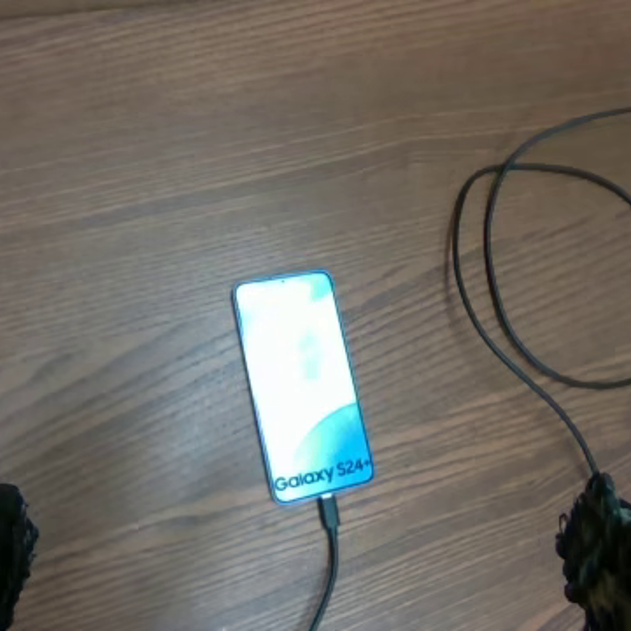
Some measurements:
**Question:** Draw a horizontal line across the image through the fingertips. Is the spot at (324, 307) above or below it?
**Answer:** above

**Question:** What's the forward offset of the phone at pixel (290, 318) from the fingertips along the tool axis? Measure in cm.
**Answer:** 30

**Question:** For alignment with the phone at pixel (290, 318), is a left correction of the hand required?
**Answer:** yep

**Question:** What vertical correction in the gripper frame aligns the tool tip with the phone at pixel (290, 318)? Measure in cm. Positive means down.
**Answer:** 11

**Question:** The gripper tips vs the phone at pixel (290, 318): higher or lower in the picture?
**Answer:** lower

